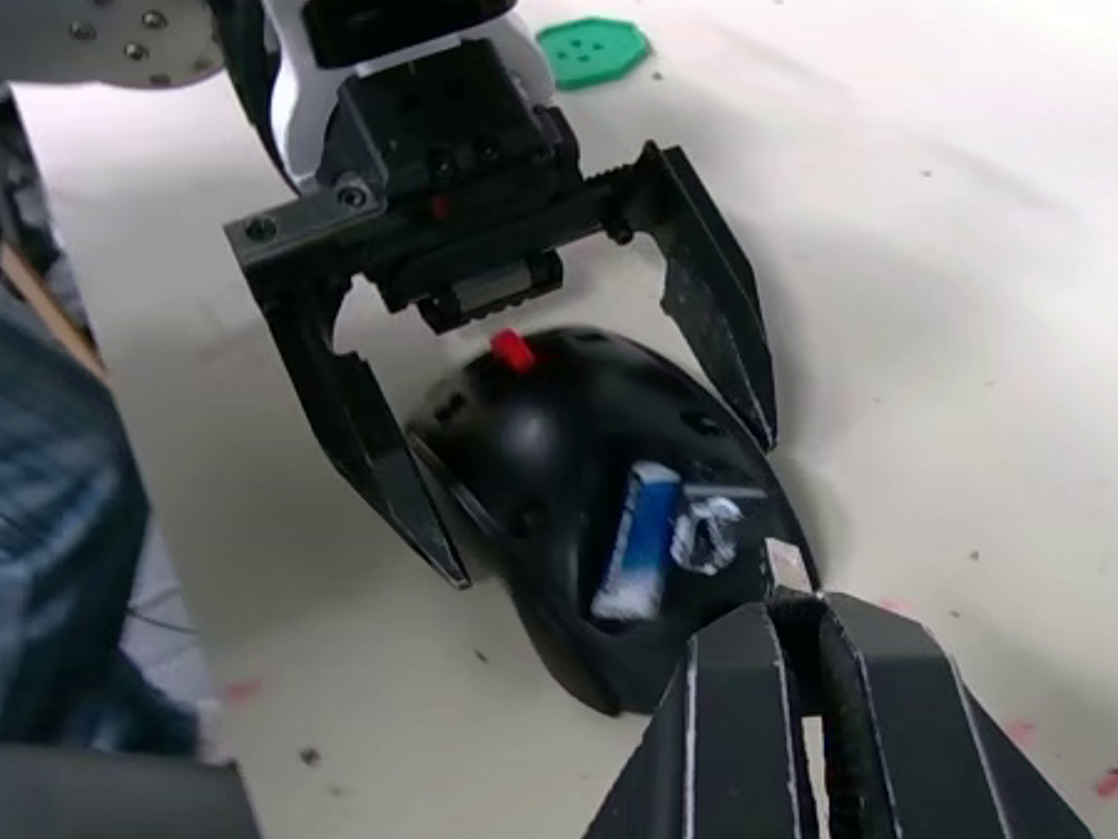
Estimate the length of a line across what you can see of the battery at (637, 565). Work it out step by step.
True span ≈ 3.2 cm
Opposite edges: (621, 620), (666, 467)
Apparent span = √((666 − 621)² + (620 − 467)²) = 159 px
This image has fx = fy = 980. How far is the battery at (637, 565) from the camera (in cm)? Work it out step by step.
Depth = focal length × true span ÷ apparent span = 980 × 3.2 ÷ 159 = 19.7 cm
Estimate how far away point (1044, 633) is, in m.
0.18
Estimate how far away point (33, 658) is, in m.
0.67
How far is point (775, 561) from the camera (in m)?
0.19
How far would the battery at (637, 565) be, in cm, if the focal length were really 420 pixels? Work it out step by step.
Depth = focal length × true span ÷ apparent span = 420 × 3.2 ÷ 159 = 8.5 cm
